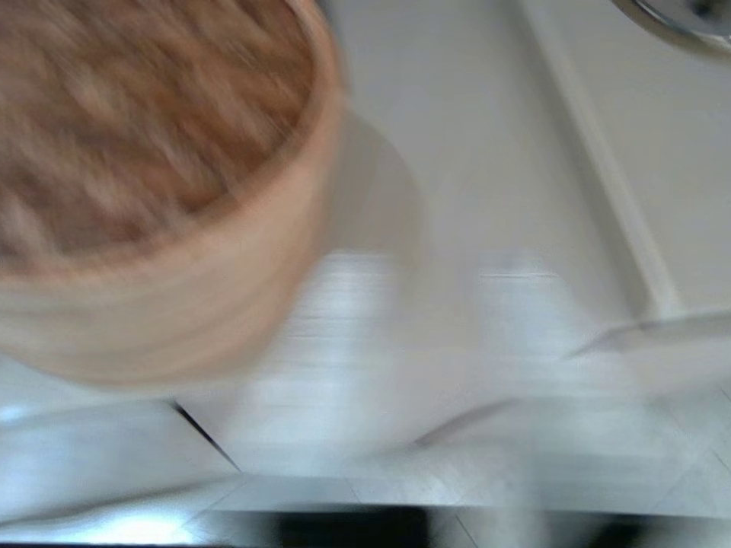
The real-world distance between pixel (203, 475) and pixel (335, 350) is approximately 12.5 centimetres.
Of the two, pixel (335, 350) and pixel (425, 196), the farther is pixel (425, 196).
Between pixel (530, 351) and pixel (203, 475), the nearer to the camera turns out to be pixel (203, 475).
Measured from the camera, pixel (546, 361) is 40.2 centimetres away.
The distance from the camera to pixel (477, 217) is 45.0 centimetres.
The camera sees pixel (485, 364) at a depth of 39.4 centimetres.
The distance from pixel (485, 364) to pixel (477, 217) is 13.7 centimetres.
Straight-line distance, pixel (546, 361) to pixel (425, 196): 17.9 centimetres.
